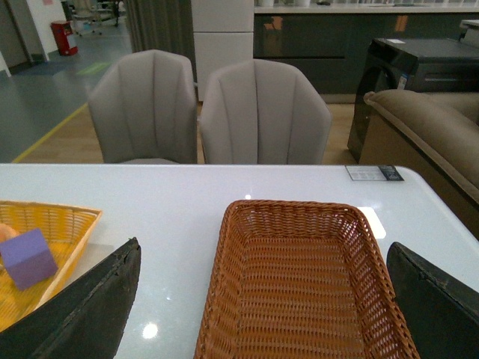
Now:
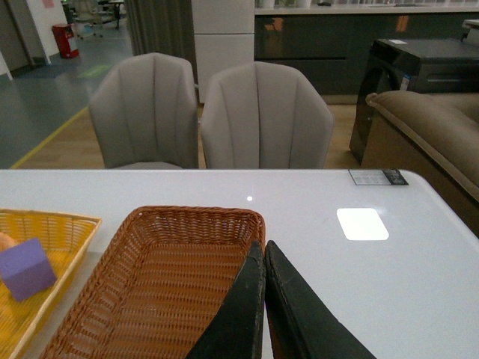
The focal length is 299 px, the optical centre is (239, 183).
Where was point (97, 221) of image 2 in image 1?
[98, 213]
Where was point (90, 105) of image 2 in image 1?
[89, 101]
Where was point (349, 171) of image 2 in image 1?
[346, 167]
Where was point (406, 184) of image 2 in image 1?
[402, 180]
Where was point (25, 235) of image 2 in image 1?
[26, 226]
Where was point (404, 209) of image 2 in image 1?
[399, 205]
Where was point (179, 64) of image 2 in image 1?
[179, 61]
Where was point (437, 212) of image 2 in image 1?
[431, 208]
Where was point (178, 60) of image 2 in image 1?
[178, 58]
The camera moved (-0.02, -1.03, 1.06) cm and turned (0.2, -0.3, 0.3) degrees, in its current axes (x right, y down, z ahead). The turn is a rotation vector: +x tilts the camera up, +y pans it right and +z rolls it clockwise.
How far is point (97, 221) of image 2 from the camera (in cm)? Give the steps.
In image 1: (98, 213)
Lens distortion: small
Corrected for the turn = (98, 213) rotated by (-0.2, 0.3, -0.3) degrees = (100, 215)
Parallax in y = 215 - 221 = -6 px, too small to triangulate
Estimated depth ≈ 52.9 cm
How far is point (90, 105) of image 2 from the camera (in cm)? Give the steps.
In image 1: (89, 101)
Lens distortion: small
Corrected for the turn = (89, 101) rotated by (-0.2, 0.3, -0.3) degrees = (91, 103)
Parallax in y = 103 - 105 = -2 px, too small to triangulate
Estimated depth ≈ 113.3 cm
